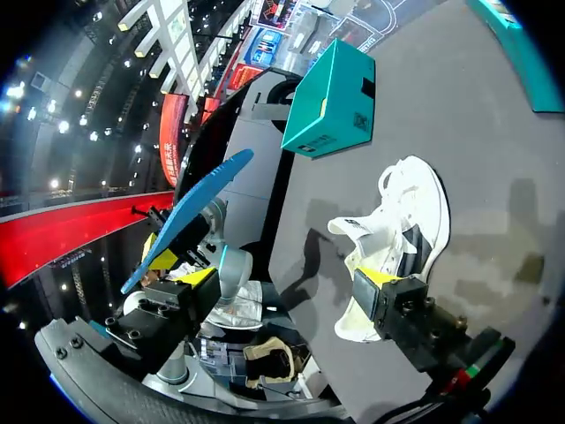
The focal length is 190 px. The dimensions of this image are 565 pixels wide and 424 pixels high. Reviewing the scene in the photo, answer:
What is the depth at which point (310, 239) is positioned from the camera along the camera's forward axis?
626 millimetres

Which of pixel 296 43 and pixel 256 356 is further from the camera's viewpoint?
pixel 296 43

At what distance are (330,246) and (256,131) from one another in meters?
2.457

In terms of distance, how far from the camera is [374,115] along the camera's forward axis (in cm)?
40.4

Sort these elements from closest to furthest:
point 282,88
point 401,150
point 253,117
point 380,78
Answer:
point 401,150, point 380,78, point 253,117, point 282,88

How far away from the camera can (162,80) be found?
3969 millimetres

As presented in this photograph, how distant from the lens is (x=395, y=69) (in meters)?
0.322

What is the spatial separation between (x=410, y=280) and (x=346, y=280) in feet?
1.214

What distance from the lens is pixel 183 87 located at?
14.693 feet

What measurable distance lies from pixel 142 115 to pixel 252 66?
392.0cm

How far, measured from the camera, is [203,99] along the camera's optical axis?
4.840 m

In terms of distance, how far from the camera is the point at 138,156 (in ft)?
13.726

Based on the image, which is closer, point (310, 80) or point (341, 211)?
point (341, 211)

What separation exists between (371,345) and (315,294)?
0.863ft

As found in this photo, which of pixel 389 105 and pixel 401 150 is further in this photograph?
pixel 389 105

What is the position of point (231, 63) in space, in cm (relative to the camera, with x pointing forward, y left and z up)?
(489.8, 187.9, 479.5)

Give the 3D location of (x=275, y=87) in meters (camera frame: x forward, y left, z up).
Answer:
(2.578, 0.171, 1.834)

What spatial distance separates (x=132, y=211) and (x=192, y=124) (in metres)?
3.282

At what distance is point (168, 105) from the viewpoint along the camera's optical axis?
434.5cm

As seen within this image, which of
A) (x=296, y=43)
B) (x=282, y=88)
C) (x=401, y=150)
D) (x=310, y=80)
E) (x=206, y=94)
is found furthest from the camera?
(x=206, y=94)

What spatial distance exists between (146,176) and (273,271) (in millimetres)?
5794

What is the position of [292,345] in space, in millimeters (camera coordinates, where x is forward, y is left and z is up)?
(1531, -62, -1479)

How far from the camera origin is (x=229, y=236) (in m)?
2.572
